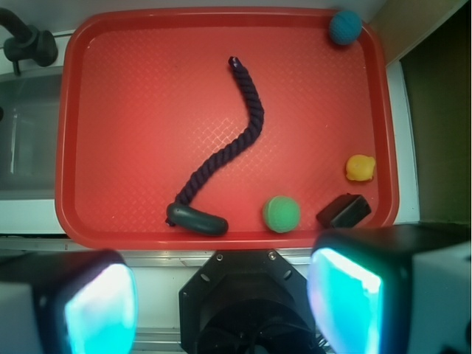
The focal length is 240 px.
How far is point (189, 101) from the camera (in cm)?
30.1
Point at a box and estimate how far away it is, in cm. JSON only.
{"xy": [344, 212], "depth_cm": 24.6}
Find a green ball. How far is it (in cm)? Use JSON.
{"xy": [281, 213], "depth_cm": 26.6}
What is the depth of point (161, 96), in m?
0.302
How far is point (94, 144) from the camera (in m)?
0.296
